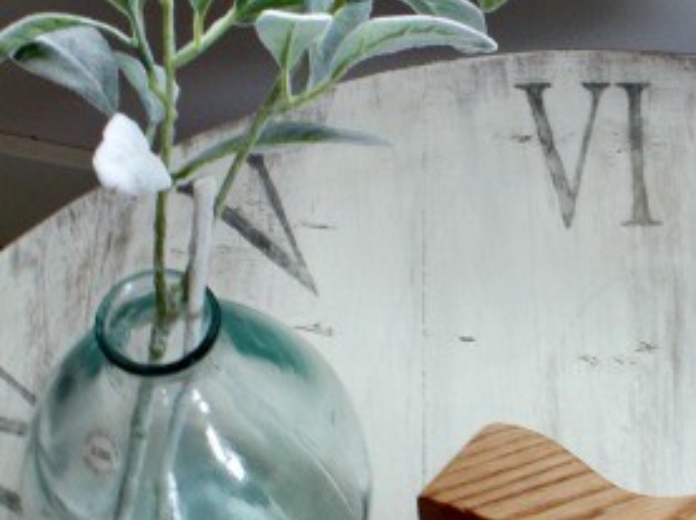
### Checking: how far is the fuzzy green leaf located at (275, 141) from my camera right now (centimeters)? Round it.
About 85 centimeters

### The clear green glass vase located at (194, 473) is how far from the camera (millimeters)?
About 925 millimeters

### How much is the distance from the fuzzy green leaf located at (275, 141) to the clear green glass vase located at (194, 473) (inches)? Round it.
About 5 inches

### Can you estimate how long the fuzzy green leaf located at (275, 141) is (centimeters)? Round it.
About 6 centimeters

